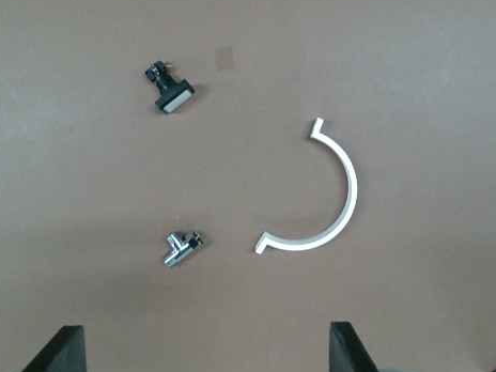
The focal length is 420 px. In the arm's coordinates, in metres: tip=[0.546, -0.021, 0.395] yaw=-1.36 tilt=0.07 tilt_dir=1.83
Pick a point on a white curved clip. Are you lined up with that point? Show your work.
White curved clip: pixel (268, 241)
Spot straight below the gripper: (247, 195)
Error right in the picture ≈ 0.028 m
Error up in the picture ≈ -0.056 m
Picture right, in the arm's axes = (cos(yaw), sin(yaw)) = (cos(-1.36), sin(-1.36)) = (0.209, -0.978)
Picture up, in the arm's axes = (-sin(yaw), cos(yaw)) = (0.978, 0.209)
Move = error right · picture right + error up · picture up = 0.028 · (0.209, -0.978) + (-0.056) · (0.978, 0.209) = (-0.049, -0.039) m
Target = tip + move = (0.546, -0.021) + (-0.049, -0.039) = (0.497, -0.060) m
Distance to move = √((-0.049)² + (-0.039)²) = 0.063 m
Lined up (within 0.02 m)? 0.063 ≥ 0.02, so no
